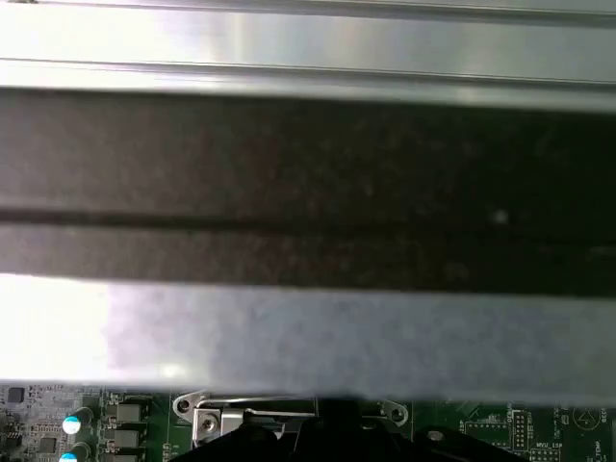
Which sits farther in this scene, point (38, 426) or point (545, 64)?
point (545, 64)

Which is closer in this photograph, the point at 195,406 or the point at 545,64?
the point at 195,406

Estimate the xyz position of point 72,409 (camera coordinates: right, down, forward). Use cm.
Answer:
(-10.3, 7.6, 16.7)

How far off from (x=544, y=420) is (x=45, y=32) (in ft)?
1.038

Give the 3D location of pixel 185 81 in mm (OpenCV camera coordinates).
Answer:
(-65, -84, 204)

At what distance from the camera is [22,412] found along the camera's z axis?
167 mm

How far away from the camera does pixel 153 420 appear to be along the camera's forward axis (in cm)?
16.6

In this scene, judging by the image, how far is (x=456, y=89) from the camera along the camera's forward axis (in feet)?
0.672

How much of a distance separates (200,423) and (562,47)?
261 mm

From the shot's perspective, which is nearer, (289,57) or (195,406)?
(195,406)

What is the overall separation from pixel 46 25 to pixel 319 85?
152mm

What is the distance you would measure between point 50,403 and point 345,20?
0.235 metres

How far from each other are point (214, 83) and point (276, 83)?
0.034 metres

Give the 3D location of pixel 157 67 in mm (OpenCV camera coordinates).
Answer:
(-81, -91, 205)

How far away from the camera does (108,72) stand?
20.4cm

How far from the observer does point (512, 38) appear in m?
0.202

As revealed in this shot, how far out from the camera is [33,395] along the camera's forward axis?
0.167m

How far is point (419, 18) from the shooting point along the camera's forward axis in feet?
0.666

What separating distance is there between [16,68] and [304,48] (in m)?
0.157

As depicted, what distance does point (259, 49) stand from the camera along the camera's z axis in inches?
7.98

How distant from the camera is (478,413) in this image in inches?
6.58
